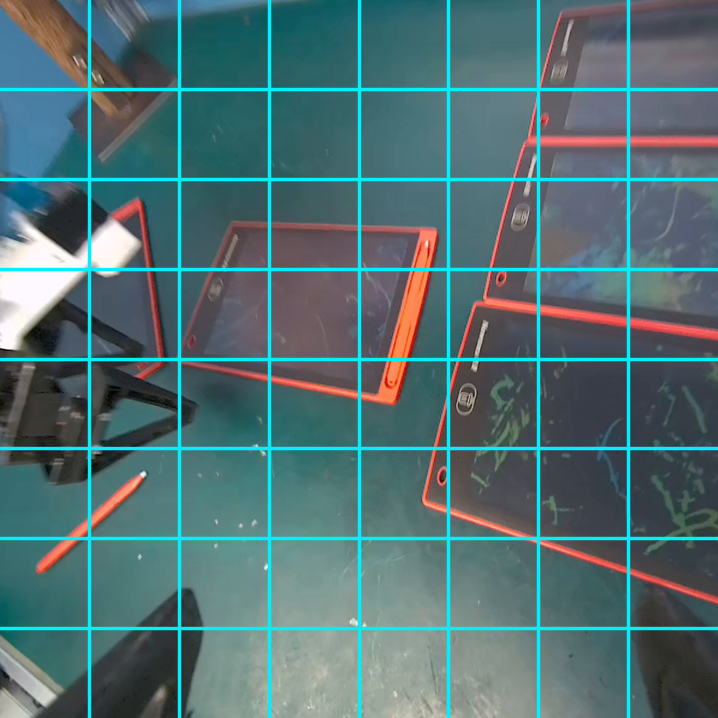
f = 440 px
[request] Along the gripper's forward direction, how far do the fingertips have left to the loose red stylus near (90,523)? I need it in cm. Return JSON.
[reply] {"estimate_cm": 22.1}
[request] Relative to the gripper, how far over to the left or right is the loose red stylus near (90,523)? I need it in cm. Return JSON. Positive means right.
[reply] {"right_cm": -27.9}
